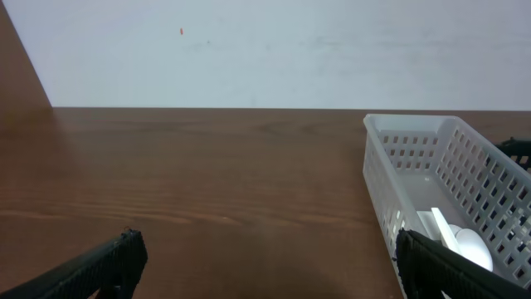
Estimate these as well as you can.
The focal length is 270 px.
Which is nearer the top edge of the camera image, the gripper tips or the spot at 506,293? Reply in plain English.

The gripper tips are nearer the top of the camera image than the spot at 506,293.

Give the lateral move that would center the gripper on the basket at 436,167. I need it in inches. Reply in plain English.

In the left-right direction, the basket at 436,167 is displaced from the claw by 9.5 inches right.

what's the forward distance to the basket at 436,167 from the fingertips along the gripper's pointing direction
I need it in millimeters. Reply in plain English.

The approach-axis offset between the TCP and the basket at 436,167 is 265 millimeters.

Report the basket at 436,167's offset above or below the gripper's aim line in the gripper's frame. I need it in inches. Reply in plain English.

The up/down move of the end effector in its own frame that lines it up with the basket at 436,167 is 4.7 inches down.

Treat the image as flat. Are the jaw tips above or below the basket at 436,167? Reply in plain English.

The jaw tips appear below the basket at 436,167 in the image.

